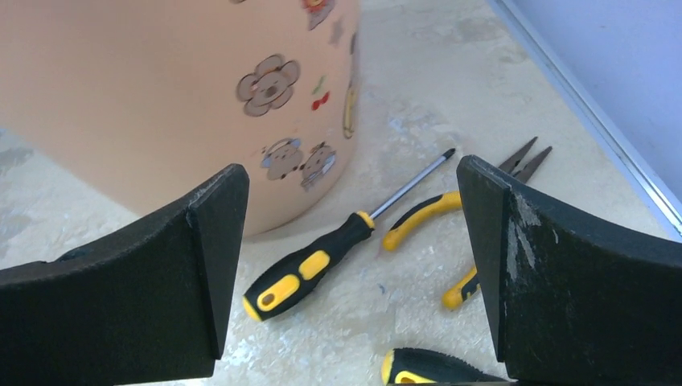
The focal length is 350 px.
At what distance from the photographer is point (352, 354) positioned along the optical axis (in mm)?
258

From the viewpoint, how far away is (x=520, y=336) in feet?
0.29

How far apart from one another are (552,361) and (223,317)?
0.09 m

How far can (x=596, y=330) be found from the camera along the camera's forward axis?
6.2cm

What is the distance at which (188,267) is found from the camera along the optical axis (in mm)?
86

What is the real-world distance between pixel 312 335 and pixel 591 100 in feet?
1.08

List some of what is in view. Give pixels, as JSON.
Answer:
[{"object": "yellow-and-black screwdriver", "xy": [322, 261]}, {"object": "bin", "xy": [201, 121]}]

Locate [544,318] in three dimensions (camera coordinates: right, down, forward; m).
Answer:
(0.044, 0.027, 0.077)

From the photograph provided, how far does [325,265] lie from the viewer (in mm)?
276

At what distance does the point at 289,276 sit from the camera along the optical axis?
0.27 m

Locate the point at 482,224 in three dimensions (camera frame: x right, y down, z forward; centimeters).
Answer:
(4.2, 0.8, 10.7)

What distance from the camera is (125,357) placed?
64mm

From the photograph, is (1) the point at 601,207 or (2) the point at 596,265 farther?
(1) the point at 601,207

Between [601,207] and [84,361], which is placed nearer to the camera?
[84,361]

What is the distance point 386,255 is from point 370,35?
28.5 centimetres

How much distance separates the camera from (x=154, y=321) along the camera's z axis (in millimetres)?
72

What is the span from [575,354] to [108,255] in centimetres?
9.1

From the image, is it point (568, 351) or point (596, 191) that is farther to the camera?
point (596, 191)
